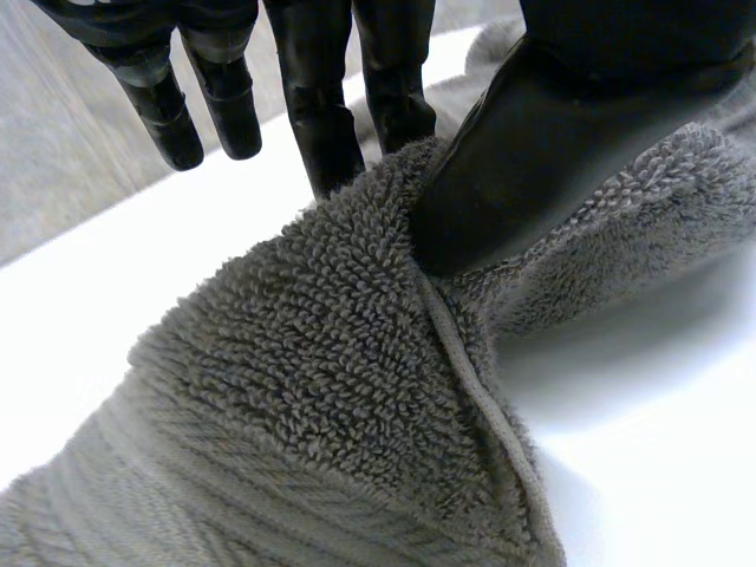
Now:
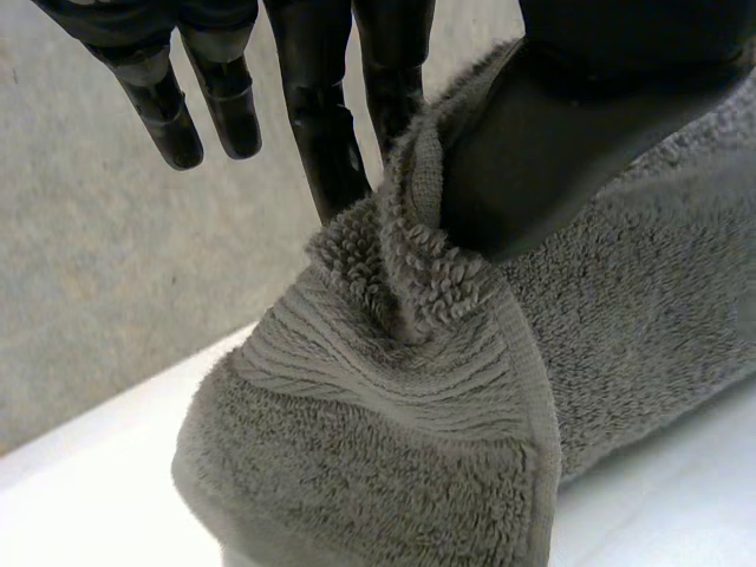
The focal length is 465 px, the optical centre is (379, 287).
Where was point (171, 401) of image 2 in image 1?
out of view
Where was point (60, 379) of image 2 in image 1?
out of view
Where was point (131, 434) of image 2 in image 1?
out of view
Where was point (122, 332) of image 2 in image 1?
out of view
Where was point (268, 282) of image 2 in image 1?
[44, 206]
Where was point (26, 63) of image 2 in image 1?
out of view
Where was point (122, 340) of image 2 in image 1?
out of view
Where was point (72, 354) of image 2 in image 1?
out of view
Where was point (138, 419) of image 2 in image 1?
out of view
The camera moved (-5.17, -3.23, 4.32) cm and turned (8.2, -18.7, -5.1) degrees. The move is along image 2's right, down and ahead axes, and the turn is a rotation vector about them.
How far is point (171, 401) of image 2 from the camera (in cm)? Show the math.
In image 1: out of view, so can't triangulate
Depth by eye: about 51.6 cm
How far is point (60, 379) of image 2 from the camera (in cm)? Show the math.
In image 1: out of view, so can't triangulate
Depth by eye: about 57.1 cm
